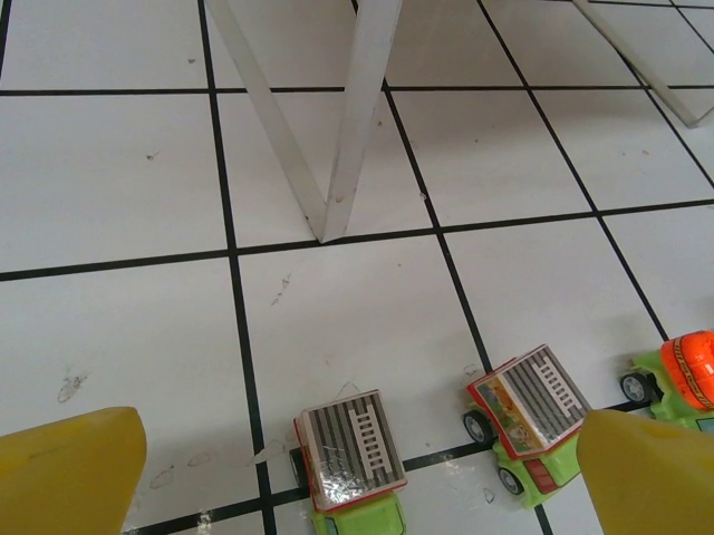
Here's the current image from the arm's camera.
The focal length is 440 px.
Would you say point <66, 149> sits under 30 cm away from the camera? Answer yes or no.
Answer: Yes.
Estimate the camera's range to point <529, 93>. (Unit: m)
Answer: 0.287 m.
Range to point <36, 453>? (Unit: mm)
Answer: 70 mm.
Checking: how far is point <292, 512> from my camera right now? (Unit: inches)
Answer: 6.0 in.
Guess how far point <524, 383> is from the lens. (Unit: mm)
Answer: 152 mm.
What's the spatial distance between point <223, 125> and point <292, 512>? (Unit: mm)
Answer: 181 mm.
